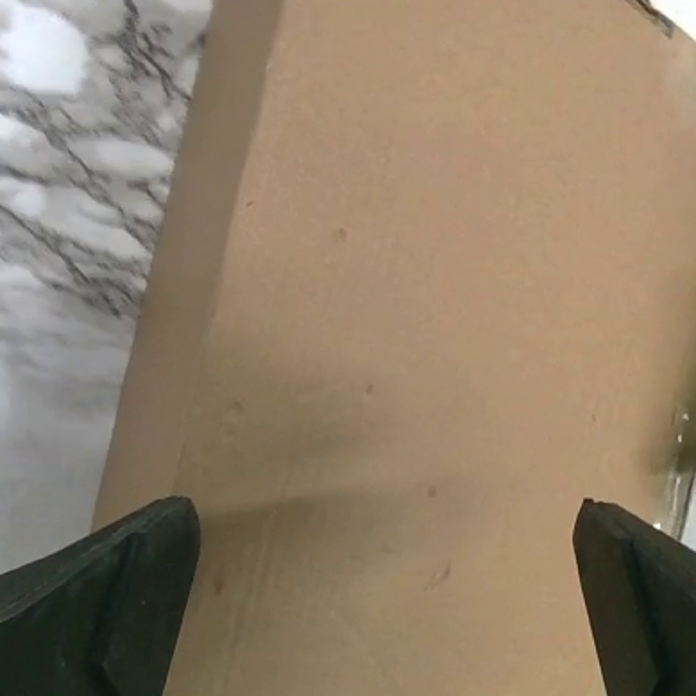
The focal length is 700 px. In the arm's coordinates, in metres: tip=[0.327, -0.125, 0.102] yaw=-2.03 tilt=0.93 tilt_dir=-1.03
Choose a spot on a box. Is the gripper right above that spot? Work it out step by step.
Box: pixel (439, 305)
Where the gripper would land: (321, 494)
Error right in the image ~ 0.034 m
Error up in the image ~ 0.046 m
Image right, in the arm's axes = (cos(yaw), sin(yaw)) = (cos(-2.03), sin(-2.03)) = (-0.443, -0.896)
Image up, in the arm's axes = (-sin(yaw), cos(yaw)) = (0.896, -0.443)
Move = error right * image right + error up * image up = 0.034 * (-0.443, -0.896) + 0.046 * (0.896, -0.443) = (0.026, -0.051) m
Target = tip + move = (0.327, -0.125) + (0.026, -0.051) = (0.353, -0.176) m
Length of the move = sqrt(0.026**2 + (-0.051)**2) = 0.057 m
Lined up (within 0.02 m)? 0.057 >= 0.02, so no
